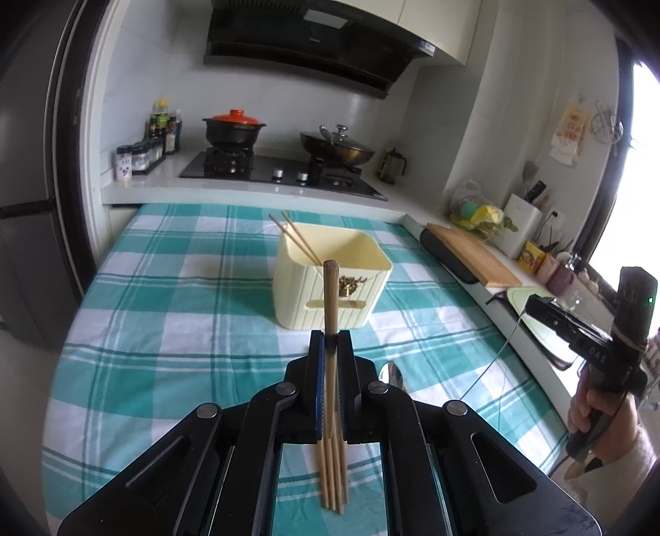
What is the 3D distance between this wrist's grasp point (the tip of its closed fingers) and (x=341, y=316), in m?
0.277

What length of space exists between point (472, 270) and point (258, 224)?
0.584 m

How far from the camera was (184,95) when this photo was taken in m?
0.824

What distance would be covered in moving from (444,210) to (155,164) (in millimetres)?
1199

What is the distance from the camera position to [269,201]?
0.716 metres

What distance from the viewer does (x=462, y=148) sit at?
2.855ft

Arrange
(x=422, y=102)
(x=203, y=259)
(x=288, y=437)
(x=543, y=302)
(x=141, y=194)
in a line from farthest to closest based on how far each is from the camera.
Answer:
(x=422, y=102) → (x=141, y=194) → (x=203, y=259) → (x=543, y=302) → (x=288, y=437)

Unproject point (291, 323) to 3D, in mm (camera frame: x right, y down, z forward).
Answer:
(-56, 78, 388)

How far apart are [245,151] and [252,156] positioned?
0.119ft

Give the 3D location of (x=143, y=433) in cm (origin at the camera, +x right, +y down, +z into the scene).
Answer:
(-21.2, 18.5, 19.0)

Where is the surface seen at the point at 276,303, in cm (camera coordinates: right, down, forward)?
(-8.5, 5.0, 41.5)

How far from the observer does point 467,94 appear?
2.521 ft

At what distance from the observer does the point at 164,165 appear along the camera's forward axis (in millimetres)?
740

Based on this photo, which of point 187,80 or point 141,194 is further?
point 187,80

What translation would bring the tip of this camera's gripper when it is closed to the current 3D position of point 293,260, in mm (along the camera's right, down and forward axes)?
(-44, -51, 199)

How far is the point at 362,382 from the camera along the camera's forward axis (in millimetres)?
87

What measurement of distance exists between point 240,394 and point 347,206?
0.665m

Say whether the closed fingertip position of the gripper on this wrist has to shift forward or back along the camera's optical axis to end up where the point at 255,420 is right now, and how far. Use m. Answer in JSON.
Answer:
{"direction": "back", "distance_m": 0.066}

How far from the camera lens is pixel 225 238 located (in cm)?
56.2

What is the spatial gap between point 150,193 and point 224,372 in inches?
23.12

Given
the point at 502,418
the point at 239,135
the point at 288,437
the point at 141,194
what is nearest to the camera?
the point at 288,437

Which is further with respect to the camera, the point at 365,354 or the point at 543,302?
the point at 365,354

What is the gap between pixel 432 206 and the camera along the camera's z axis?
105.1 centimetres

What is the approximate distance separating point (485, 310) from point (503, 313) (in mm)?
57

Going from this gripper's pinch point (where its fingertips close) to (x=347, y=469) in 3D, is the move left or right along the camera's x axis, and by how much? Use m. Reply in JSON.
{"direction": "right", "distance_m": 0.024}

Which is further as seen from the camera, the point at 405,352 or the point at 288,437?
the point at 405,352

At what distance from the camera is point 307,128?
1125mm
